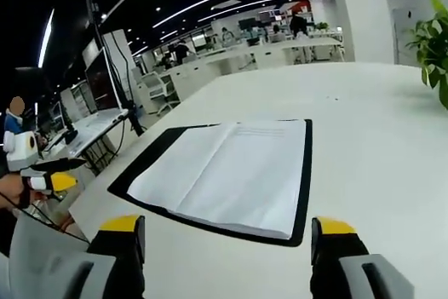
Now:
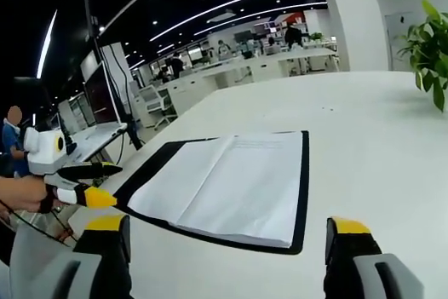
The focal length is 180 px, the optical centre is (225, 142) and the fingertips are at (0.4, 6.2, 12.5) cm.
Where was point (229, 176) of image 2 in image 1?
[230, 164]
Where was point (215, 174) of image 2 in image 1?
[216, 161]
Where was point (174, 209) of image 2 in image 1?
[173, 197]
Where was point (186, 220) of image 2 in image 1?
[185, 207]
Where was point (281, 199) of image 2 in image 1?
[282, 190]
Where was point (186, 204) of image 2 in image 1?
[185, 191]
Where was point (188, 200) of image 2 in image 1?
[188, 188]
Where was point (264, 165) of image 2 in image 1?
[266, 154]
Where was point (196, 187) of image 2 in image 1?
[196, 175]
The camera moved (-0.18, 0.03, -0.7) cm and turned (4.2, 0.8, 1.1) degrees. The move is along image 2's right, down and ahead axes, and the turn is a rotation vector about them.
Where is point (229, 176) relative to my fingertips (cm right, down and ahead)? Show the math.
Same point in image 1: (230, 164)
Lens distortion: small
Corrected for the turn = (230, 164) rotated by (-4.2, -0.8, -1.1) degrees = (228, 177)
Disparity in x = 228 - 229 = -1 px, too small to triangulate
Depth by eye ≈ 35.5 cm
Right of the camera ≈ 0.9 cm
Down from the camera ≈ 6.9 cm
Offset = (right, down, depth) - fingertips = (0.9, 6.9, 35.5) - (0.4, 6.2, 12.5) = (0.5, 0.7, 23.0) cm
Would closing now pinch that exact spot? no
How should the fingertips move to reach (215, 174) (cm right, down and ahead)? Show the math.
Same point in image 1: (216, 161)
Lens distortion: small
Corrected for the turn = (216, 161) rotated by (-4.2, -0.8, -1.1) degrees = (214, 175)
Disparity in x = 214 - 215 = -1 px, too small to triangulate
Depth by eye ≈ 37.6 cm
Right of the camera ≈ -1.9 cm
Down from the camera ≈ 6.8 cm
Offset = (right, down, depth) - fingertips = (-1.9, 6.8, 37.6) - (0.4, 6.2, 12.5) = (-2.3, 0.6, 25.1) cm
Would closing now pinch that exact spot? no
